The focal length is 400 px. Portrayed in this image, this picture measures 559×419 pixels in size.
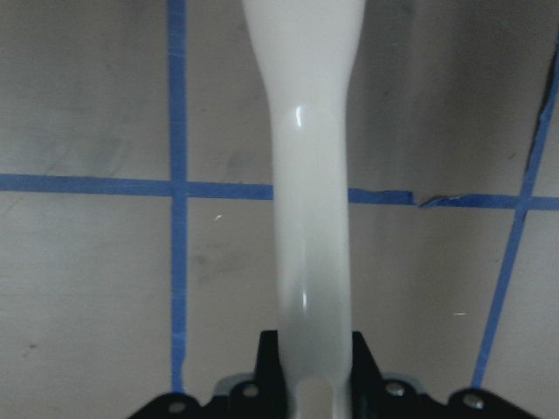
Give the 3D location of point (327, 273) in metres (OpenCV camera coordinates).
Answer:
(0.012, 0.019, 0.112)

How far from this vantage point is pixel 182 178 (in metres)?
0.24

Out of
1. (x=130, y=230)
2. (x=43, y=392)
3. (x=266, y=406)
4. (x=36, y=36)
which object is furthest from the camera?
(x=43, y=392)

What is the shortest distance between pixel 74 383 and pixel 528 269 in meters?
0.34

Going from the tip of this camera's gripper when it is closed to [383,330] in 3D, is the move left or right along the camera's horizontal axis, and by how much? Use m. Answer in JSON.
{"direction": "right", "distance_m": 0.062}

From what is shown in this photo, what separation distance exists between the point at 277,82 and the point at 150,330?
0.708ft

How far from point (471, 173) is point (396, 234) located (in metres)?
0.06

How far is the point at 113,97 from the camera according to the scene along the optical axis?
0.22 meters

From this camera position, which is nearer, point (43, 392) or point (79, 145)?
point (79, 145)

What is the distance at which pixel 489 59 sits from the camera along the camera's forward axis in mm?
249

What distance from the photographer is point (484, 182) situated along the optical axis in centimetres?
27.5

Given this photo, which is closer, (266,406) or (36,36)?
(266,406)

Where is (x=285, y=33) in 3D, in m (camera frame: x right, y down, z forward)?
(0.000, -0.045, 0.105)

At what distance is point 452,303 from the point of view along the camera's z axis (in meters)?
0.30

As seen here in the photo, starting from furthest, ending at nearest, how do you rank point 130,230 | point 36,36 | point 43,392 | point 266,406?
point 43,392, point 130,230, point 36,36, point 266,406

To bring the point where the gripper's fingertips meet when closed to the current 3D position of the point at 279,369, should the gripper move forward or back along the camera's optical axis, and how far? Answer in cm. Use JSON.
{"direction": "back", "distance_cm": 3.1}

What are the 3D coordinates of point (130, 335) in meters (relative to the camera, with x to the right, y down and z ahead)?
(-0.102, 0.085, 0.267)

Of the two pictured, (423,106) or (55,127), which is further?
(423,106)

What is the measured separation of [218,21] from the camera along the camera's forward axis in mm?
220

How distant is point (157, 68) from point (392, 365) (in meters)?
0.27

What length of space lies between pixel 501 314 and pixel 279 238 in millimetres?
271

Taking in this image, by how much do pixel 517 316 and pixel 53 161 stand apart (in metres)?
0.34

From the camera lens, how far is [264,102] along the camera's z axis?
0.24m

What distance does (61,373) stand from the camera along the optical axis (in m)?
0.27

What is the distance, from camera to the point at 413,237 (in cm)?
27.9

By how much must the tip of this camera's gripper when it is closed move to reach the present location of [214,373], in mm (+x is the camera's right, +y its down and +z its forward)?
(-61, 58, 126)

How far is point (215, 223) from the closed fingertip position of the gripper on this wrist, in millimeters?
119
